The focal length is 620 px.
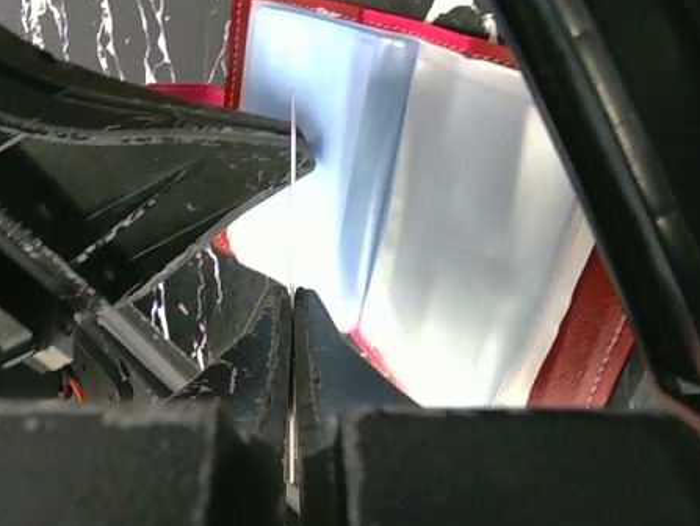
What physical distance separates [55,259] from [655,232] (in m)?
0.146

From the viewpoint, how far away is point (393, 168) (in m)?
0.178

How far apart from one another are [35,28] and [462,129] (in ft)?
1.032

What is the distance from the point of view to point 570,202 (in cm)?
13.8

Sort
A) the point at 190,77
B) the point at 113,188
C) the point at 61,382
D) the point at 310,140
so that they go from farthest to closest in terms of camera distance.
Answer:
the point at 61,382 → the point at 190,77 → the point at 310,140 → the point at 113,188

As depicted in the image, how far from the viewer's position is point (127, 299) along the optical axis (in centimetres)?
18.6

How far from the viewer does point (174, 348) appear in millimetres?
320

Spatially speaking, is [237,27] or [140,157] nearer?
[140,157]

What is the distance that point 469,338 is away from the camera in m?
0.169

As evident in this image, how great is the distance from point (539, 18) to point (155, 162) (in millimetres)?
113

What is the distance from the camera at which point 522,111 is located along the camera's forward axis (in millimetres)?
143

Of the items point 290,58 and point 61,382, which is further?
point 61,382

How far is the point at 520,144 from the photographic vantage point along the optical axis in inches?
5.69

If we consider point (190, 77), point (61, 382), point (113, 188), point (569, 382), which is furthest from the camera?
point (61, 382)

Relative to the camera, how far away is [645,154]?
0.097 m

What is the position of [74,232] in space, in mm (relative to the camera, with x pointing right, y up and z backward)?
(-81, 9, -175)

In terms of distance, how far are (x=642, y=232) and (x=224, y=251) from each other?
0.189 m

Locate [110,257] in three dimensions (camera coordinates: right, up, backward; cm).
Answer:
(-7.5, 0.2, -18.7)

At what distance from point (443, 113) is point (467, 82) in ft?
0.035

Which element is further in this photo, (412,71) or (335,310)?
(335,310)

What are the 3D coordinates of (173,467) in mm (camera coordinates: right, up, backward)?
(-9, -11, -33)

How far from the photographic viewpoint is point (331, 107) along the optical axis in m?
0.186

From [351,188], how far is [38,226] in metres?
0.091
